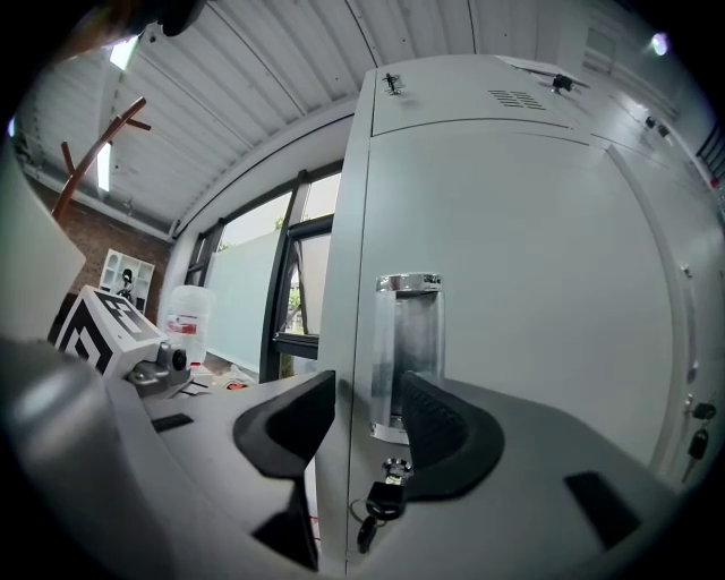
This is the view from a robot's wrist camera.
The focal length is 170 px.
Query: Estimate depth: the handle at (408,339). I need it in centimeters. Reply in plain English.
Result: It's 10.1 cm away.
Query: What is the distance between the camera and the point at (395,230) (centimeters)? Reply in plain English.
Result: It's 12.2 cm away.
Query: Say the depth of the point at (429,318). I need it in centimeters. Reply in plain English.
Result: Approximately 9.9 cm.
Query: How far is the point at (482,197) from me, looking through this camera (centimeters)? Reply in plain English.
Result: Somewhere near 10.3 cm.
